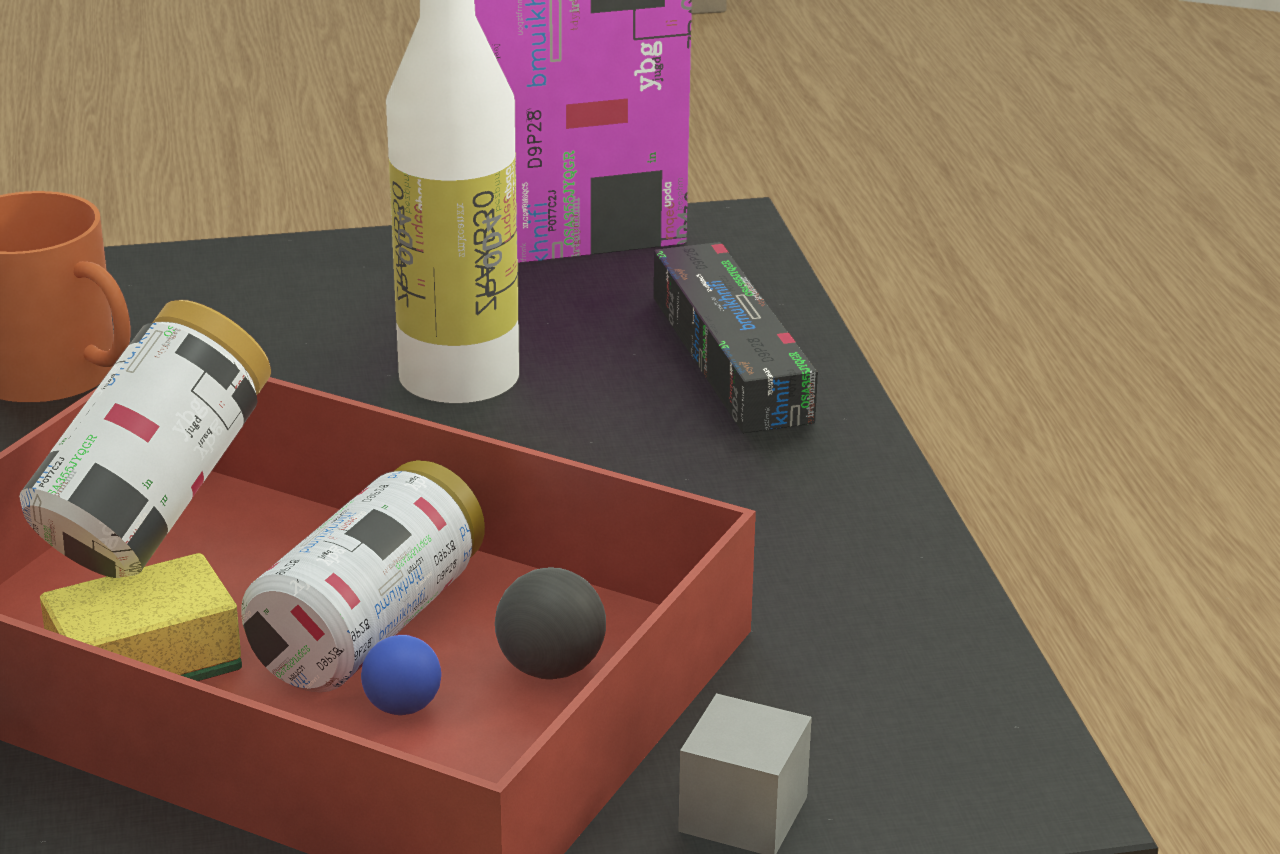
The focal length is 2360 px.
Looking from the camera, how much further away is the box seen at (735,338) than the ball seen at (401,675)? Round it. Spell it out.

thirty-one centimetres

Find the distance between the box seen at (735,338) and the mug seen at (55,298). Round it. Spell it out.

forty-two centimetres

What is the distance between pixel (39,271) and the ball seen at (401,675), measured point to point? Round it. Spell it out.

forty-two centimetres

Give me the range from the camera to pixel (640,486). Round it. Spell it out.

one hundred twenty-four centimetres

